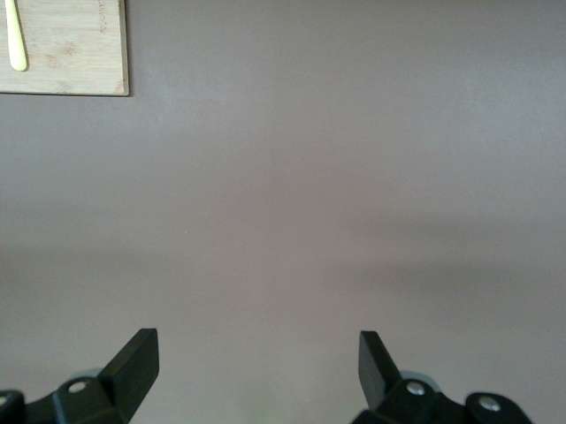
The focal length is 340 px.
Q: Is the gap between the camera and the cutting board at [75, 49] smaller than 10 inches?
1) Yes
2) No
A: 2)
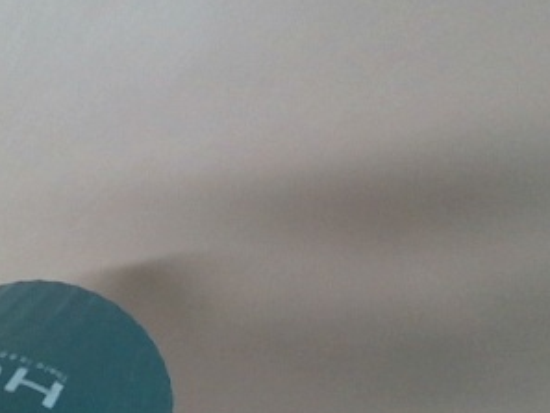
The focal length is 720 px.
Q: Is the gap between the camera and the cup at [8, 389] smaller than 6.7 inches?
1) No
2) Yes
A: 2)
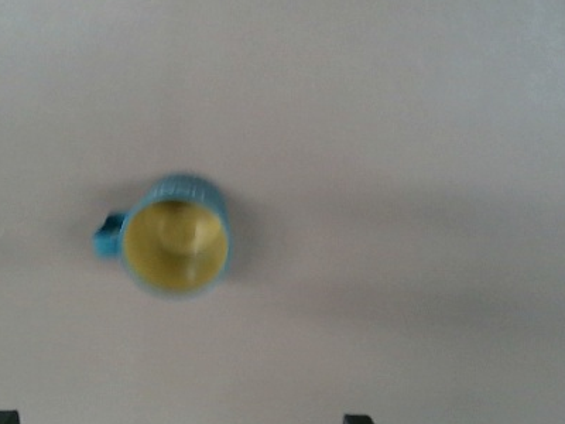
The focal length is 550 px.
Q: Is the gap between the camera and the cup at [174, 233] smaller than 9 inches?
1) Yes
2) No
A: 2)
